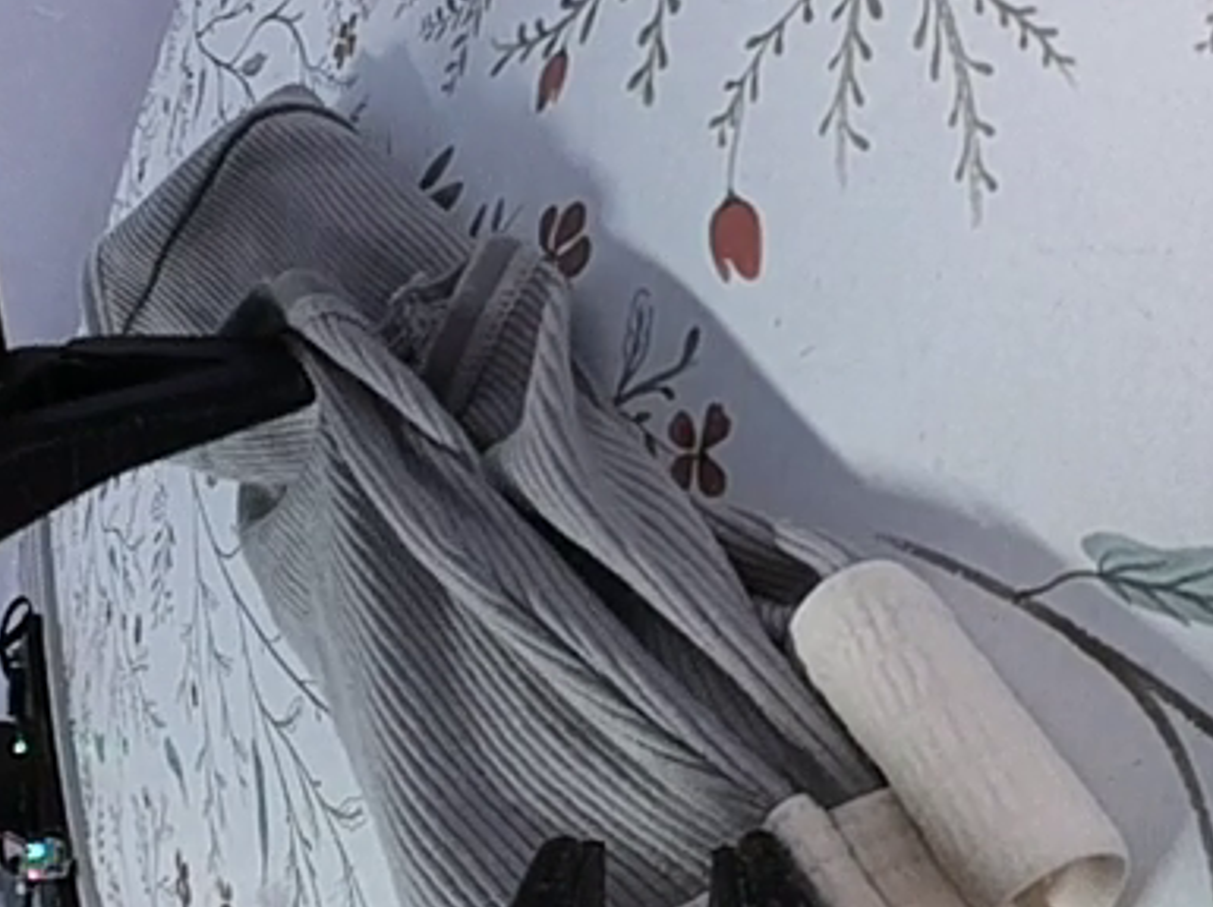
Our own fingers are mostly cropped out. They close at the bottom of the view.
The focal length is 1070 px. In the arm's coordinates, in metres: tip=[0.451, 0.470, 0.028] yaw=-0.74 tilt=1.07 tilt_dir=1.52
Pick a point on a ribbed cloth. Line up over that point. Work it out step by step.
Ribbed cloth: pixel (537, 647)
Going straight down, the gripper lands at: (802, 843)
Gap right in the picture ≈ -0.019 m
Gap up in the picture ≈ 0.024 m
Picture right, in the arm's axes = (cos(yaw), sin(yaw)) = (cos(-0.74), sin(-0.74)) = (0.738, -0.674)
Picture up, in the arm's axes = (-sin(yaw), cos(yaw)) = (0.674, 0.738)
Move = gap right × picture right + gap up × picture up = -0.019 × (0.738, -0.674) + 0.024 × (0.674, 0.738) = (0.002, 0.031) m
Target = tip + move = (0.451, 0.470) + (0.002, 0.031) = (0.453, 0.501) m
Length of the move = √(0.002² + 0.031²) = 0.031 m
Already lined up (within 0.02 m)? 0.031 ≥ 0.02, so no
